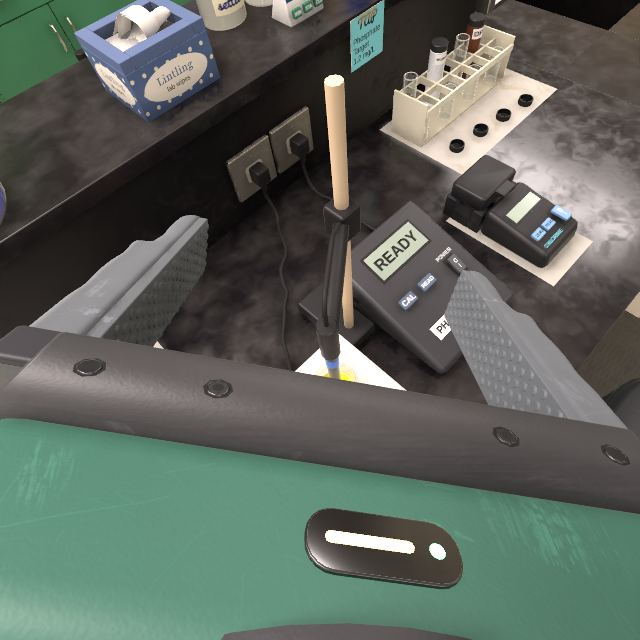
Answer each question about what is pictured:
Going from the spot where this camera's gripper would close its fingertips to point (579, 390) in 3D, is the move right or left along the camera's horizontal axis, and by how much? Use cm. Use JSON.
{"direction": "right", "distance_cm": 6.4}

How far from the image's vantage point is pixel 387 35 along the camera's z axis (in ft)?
2.393

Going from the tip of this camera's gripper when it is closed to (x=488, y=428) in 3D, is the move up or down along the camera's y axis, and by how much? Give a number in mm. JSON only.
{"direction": "down", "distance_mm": 42}

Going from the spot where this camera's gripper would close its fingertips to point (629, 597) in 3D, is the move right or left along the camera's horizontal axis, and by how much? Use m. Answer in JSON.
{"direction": "right", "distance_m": 0.032}

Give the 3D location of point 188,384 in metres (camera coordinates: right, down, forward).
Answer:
(-0.022, 0.011, 0.068)

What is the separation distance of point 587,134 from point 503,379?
0.870 m

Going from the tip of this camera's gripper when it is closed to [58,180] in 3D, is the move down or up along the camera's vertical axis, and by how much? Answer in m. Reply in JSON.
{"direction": "up", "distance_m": 0.144}

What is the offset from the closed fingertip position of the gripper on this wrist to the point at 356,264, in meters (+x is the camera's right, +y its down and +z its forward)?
(0.047, -0.058, 0.415)

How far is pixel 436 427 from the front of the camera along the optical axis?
7.1cm

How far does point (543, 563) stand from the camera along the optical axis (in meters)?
0.052

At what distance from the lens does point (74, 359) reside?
0.223 feet

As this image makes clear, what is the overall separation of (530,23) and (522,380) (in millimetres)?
1189

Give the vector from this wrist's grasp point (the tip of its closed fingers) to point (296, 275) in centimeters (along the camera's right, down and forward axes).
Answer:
(-4.4, -5.1, 50.3)

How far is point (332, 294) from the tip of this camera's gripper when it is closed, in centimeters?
17.2

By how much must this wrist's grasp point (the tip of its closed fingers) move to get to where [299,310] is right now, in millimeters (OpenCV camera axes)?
(-37, 8, 459)

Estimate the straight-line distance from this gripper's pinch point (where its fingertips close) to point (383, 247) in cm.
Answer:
44.4

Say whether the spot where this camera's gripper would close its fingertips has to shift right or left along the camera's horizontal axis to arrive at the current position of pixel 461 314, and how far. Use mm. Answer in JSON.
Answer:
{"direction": "right", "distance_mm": 53}

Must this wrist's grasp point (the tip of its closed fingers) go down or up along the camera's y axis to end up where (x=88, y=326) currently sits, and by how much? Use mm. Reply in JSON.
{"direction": "down", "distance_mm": 24}

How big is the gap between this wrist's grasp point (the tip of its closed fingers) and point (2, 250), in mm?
457

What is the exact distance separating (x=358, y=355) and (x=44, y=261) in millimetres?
416
